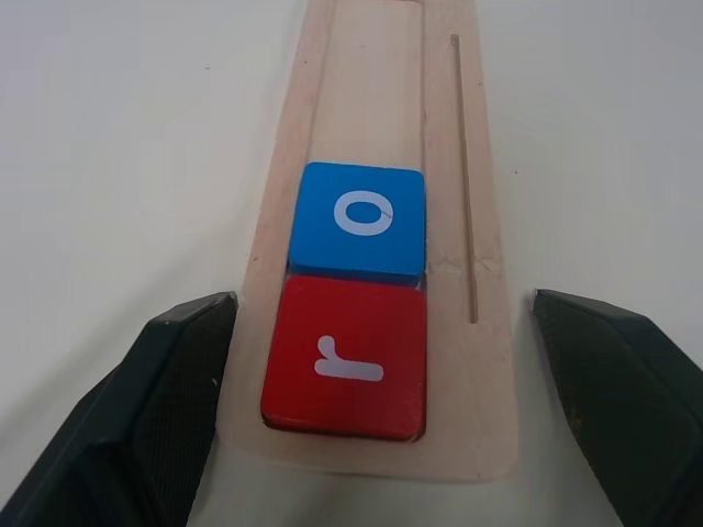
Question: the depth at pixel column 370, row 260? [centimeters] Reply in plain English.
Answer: Relative to the camera, pixel column 370, row 260 sits at a depth of 9 cm.

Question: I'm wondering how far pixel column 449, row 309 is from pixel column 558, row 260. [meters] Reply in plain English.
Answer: Pixel column 449, row 309 lies at a distance from pixel column 558, row 260 of about 0.04 m.

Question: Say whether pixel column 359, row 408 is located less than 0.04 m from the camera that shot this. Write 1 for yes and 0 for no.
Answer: 0

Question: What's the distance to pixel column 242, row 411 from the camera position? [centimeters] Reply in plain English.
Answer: Pixel column 242, row 411 lies at roughly 8 cm from the camera.

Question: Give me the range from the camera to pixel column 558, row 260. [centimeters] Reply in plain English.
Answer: Along the camera's viewing axis, pixel column 558, row 260 is 11 cm out.

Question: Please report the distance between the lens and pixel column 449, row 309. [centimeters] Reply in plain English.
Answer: Looking through the camera, pixel column 449, row 309 is about 9 cm away.

